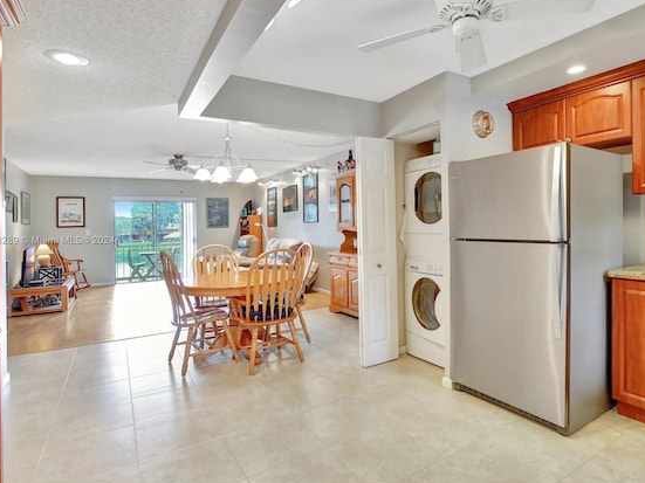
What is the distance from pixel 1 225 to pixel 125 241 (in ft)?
25.0

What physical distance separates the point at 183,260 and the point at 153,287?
4.37ft

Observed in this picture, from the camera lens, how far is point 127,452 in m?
2.14

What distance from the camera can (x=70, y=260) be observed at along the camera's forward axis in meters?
7.91

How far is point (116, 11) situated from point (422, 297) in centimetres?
290

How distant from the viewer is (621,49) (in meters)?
2.07

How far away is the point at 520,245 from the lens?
2.26 m

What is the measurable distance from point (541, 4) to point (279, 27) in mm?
1282

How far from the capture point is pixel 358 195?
318cm

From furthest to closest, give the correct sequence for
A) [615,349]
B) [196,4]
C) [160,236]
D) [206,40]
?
[160,236], [615,349], [206,40], [196,4]

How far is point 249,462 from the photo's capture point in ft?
6.53

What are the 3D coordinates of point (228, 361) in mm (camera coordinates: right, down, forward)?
(-843, 1093, 3476)

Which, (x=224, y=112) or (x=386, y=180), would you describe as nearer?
(x=224, y=112)

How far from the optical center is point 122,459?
2071 mm

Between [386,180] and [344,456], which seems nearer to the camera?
[344,456]

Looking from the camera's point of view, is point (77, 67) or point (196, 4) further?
point (77, 67)

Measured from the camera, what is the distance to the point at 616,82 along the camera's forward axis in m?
2.36

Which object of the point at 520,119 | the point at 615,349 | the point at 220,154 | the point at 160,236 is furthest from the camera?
the point at 160,236

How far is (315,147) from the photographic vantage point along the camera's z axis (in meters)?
5.68

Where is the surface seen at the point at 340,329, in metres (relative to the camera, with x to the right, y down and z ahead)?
(0.21, 1.03, 4.45)

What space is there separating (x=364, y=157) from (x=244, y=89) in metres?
1.09

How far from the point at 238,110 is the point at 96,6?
128 cm

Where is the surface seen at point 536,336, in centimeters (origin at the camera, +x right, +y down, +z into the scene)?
(128, 56, 220)
